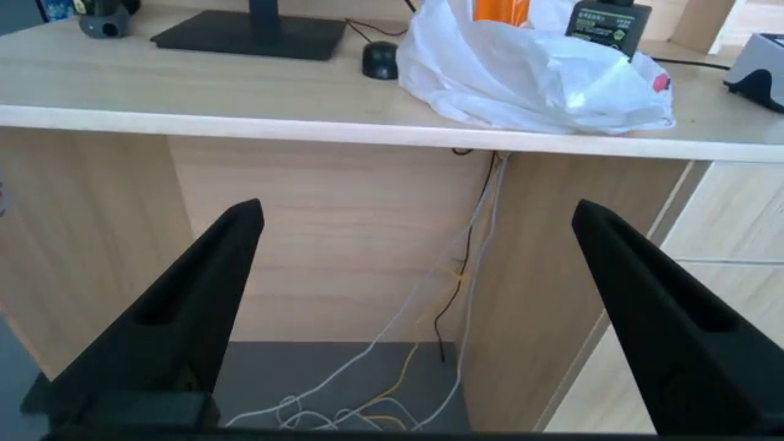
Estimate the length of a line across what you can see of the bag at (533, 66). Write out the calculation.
True size ≈ 27.0 cm
Opposite edges: (398, 66), (659, 66)
Size in pixels = 659 − 398 = 261 px
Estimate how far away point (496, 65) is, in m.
0.33
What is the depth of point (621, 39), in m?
0.36
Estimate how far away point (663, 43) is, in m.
0.72
